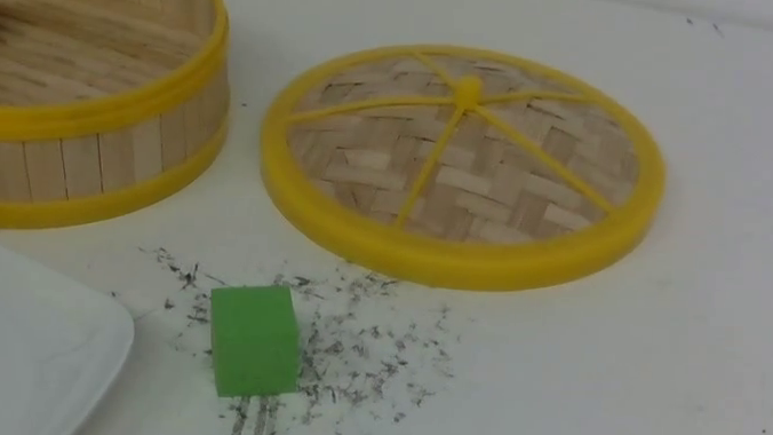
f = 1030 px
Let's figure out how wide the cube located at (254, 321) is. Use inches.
1.4 inches

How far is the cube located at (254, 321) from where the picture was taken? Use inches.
17.2 inches

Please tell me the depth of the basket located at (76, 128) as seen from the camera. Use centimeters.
50.1 centimeters

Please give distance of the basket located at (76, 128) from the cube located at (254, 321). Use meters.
0.144 meters

